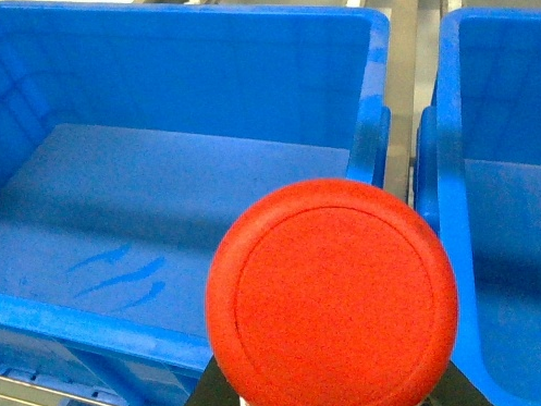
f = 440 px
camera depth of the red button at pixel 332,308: 5.9 centimeters
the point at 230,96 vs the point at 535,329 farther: the point at 230,96
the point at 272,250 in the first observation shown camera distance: 6.0 centimeters
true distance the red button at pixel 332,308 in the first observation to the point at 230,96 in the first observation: 42.8 centimeters
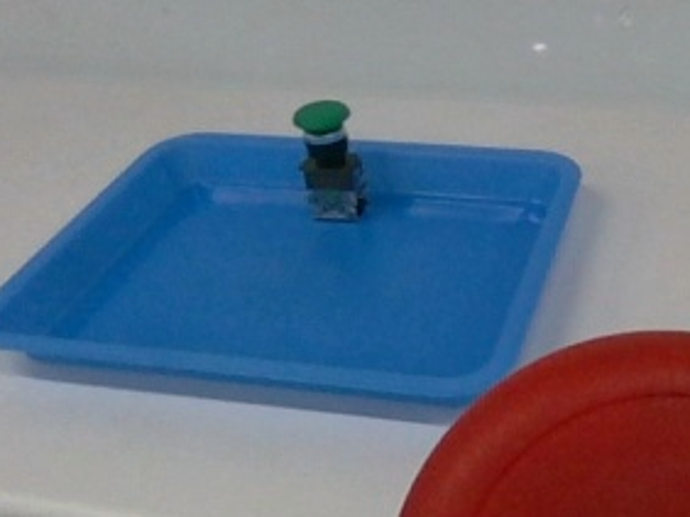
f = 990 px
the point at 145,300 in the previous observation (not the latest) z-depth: 39.3 centimeters
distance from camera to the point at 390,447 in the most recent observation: 51.3 centimeters
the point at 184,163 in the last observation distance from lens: 78.2 centimeters
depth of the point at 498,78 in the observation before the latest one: 38.6 centimeters
